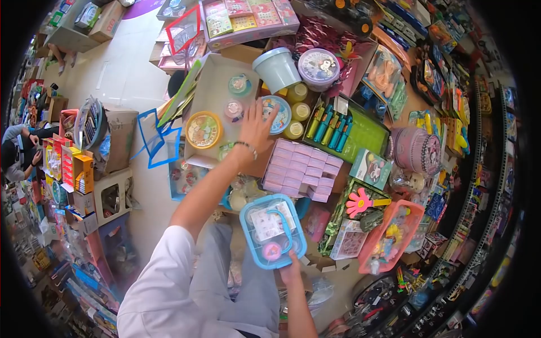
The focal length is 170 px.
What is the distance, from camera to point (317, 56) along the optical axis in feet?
1.47

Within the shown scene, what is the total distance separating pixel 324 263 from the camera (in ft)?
4.33

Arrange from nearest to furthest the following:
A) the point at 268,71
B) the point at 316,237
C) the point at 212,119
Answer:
the point at 268,71 < the point at 212,119 < the point at 316,237

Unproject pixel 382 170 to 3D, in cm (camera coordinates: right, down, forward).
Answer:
(50.7, 1.8, 61.4)

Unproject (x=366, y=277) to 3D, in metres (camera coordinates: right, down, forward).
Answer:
(1.247, 1.339, 1.503)

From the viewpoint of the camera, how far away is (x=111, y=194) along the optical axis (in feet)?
3.13

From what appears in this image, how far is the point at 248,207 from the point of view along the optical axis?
0.56 metres

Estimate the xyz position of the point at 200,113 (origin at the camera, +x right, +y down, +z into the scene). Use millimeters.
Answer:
(-213, -179, 546)

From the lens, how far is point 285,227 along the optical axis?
1.776 feet

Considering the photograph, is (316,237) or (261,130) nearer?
(261,130)

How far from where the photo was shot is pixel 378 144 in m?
0.68

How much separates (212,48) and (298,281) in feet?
2.56

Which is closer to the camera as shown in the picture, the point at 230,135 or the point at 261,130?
the point at 261,130

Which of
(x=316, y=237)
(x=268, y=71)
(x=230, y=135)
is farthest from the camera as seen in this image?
(x=316, y=237)

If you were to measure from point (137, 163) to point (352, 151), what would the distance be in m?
1.38

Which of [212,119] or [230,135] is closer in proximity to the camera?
[212,119]

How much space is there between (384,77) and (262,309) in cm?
101.8

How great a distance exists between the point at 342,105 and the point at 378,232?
643mm

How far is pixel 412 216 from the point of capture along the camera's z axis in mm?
752

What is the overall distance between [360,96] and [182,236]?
0.80m

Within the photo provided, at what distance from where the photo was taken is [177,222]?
321 mm

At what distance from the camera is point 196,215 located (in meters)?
0.34

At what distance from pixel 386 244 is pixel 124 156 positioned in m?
1.73
